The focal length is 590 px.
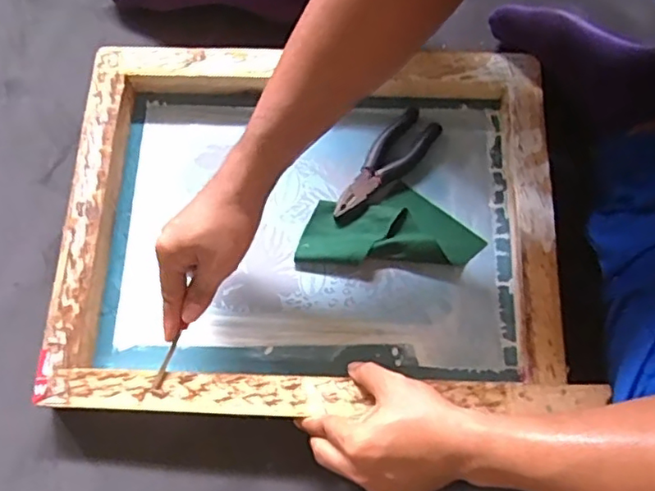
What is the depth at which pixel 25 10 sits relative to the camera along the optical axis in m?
0.666

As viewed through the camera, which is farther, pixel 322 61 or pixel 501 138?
pixel 501 138

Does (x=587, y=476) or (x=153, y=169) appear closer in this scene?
(x=587, y=476)

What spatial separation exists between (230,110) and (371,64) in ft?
0.763

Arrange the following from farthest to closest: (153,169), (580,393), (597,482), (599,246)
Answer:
(153,169) > (599,246) > (580,393) > (597,482)

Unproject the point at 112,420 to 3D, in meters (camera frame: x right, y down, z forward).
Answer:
(-0.193, 0.157, 0.531)

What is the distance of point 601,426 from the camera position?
0.416 meters

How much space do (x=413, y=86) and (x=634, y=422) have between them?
0.381 meters

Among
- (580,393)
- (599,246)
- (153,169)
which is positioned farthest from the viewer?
(153,169)

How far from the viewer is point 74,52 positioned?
0.658 meters

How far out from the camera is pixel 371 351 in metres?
0.572

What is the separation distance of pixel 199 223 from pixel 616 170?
393mm

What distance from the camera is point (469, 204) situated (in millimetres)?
609

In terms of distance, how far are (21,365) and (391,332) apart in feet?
1.177

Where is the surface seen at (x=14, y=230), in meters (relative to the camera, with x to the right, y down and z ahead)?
(-0.316, -0.015, 0.597)

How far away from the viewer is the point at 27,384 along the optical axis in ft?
1.858

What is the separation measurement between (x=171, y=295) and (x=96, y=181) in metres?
0.160

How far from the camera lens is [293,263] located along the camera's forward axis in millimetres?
596

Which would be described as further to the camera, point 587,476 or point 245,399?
point 245,399

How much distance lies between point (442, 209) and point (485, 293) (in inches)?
3.75

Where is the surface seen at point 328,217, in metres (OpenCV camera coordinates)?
(0.001, -0.028, 0.602)

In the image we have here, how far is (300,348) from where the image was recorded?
574 millimetres

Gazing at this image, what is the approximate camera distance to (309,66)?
0.436m
